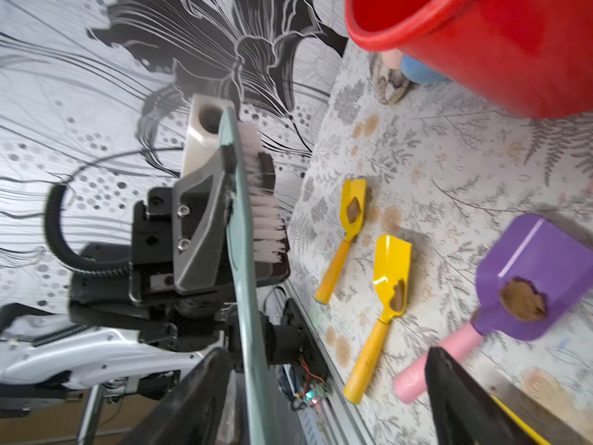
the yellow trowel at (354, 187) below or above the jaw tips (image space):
Above
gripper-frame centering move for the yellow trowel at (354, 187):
Right 1.7 inches / down 2.8 inches
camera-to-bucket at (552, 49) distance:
5.9 inches
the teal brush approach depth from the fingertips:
2.2 inches
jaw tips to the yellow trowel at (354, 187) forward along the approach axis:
13.7 inches
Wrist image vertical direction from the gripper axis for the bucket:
Up
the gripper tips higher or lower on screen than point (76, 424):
Higher
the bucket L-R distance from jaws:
Right 5.1 inches
